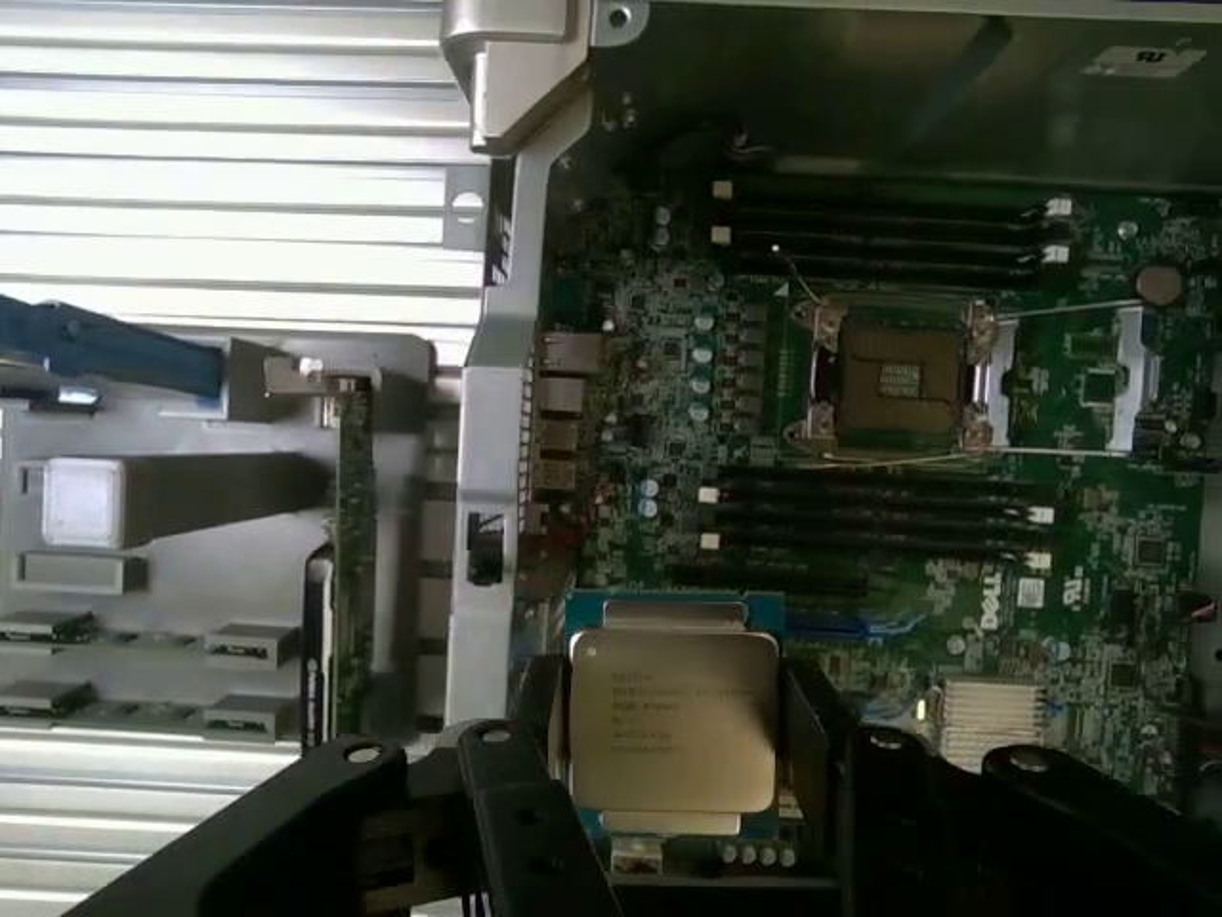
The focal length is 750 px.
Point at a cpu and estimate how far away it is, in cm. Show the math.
Pixel: (674, 723)
Edge pixels: (669, 834), (673, 595)
Apparent size = sqrt((673 - 669)^2 + (834 - 595)^2) = 239 px
Physical size ≈ 4.3 cm
Distance = focal length * physical size / apparent size = 750 * 4.3 / 239 = 13.5 cm
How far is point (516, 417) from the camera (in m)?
0.201
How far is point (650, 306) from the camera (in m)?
0.349
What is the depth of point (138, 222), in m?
0.381
